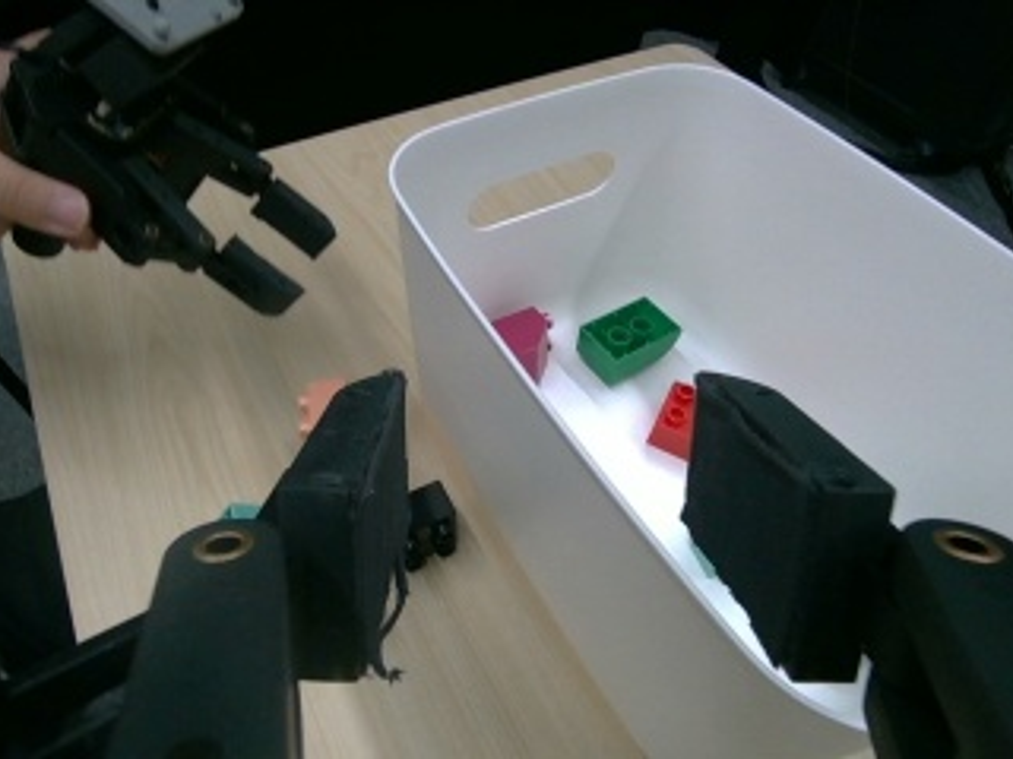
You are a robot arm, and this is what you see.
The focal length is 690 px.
Q1. The block at (628,339) — how long is it?
Options: 1.3 inches | 2.1 inches | 5.3 inches | 3.3 inches
A1. 2.1 inches

Q2. The block at (628,339) less wide than 3 inches?
Options: No | Yes
A2. Yes

